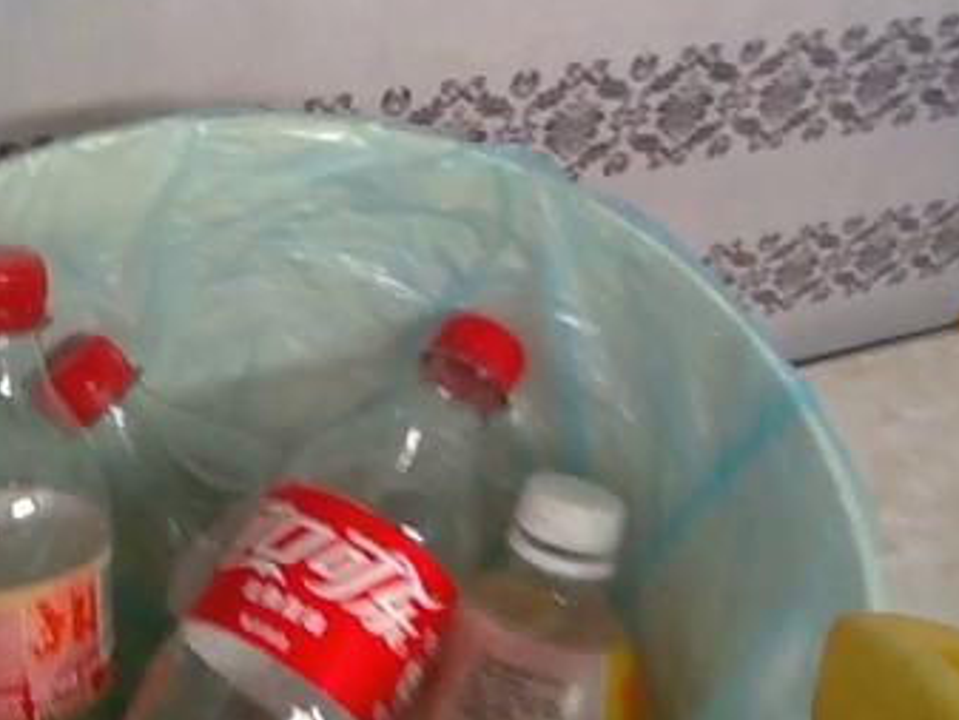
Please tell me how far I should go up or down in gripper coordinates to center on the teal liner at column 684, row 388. 9.4cm down
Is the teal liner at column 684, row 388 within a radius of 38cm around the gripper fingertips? Yes
